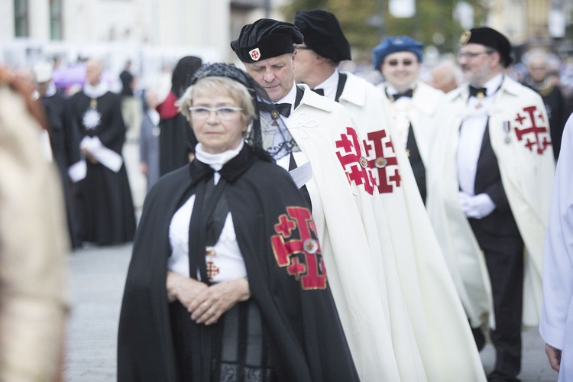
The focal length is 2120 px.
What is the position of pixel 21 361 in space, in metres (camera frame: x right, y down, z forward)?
(-0.55, 0.36, 4.43)

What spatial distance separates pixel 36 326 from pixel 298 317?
287 centimetres

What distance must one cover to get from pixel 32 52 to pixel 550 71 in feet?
46.8

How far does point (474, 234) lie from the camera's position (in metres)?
13.7

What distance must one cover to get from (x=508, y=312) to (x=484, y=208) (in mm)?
670

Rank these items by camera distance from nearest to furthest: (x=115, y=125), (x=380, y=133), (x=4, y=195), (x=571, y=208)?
(x=4, y=195) < (x=571, y=208) < (x=380, y=133) < (x=115, y=125)

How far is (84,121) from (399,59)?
386 inches

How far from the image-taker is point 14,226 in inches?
177

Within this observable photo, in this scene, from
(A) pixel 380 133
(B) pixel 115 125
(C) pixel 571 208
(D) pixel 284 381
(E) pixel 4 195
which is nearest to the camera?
(E) pixel 4 195

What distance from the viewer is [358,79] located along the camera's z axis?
1155cm

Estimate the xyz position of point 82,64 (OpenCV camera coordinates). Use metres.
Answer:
(-4.02, -2.49, 41.81)

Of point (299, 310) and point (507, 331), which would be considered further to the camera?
point (507, 331)

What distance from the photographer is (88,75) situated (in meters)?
24.5

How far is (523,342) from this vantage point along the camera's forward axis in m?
15.4

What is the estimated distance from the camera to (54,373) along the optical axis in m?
4.67

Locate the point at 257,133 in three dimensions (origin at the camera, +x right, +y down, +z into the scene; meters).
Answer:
(-0.10, -0.21, 7.63)

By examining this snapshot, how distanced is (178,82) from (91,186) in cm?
1092

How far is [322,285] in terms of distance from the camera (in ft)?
24.4

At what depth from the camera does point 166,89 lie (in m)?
23.4

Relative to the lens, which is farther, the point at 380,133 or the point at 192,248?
the point at 380,133

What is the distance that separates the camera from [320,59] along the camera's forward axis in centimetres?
1139

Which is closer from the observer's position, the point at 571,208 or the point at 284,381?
the point at 284,381

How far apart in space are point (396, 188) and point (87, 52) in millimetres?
33452
